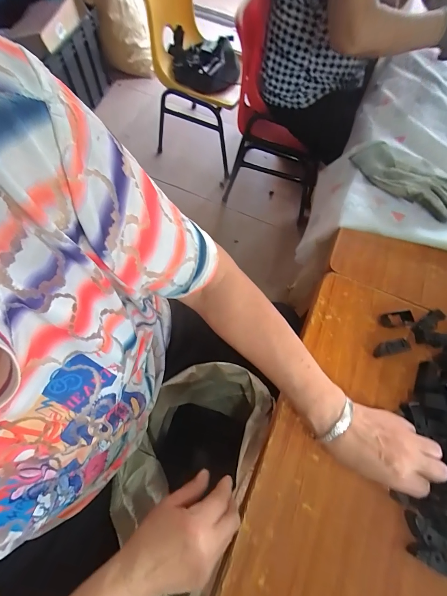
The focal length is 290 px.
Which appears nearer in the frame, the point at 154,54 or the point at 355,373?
the point at 355,373

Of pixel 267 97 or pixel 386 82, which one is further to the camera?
pixel 267 97

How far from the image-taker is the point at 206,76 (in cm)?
106.4

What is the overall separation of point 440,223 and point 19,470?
686mm

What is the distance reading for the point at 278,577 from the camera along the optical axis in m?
0.332

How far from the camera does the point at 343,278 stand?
1.606 feet

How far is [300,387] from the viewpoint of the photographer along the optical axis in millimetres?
339

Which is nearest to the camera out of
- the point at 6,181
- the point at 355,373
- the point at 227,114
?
the point at 6,181

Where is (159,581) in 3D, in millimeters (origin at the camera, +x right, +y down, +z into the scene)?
(-63, 280, 289)

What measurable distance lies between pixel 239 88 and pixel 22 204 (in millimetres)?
1069

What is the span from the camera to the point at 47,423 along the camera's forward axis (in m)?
0.246

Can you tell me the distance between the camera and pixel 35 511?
25.4 centimetres

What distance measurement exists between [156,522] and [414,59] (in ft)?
3.379

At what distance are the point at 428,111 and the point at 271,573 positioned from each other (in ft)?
2.915

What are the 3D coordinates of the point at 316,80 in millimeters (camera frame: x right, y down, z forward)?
(251, -586, 789)

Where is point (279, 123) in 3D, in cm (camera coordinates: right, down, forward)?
(17.0, -53.2, 89.0)

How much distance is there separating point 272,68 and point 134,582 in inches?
43.06

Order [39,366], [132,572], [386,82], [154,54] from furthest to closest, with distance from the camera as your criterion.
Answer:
[154,54], [386,82], [132,572], [39,366]

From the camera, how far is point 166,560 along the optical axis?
0.940 ft

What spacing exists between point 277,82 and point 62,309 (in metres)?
0.905

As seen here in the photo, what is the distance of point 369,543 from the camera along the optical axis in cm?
34.5

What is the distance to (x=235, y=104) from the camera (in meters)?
1.014

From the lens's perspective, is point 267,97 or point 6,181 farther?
point 267,97
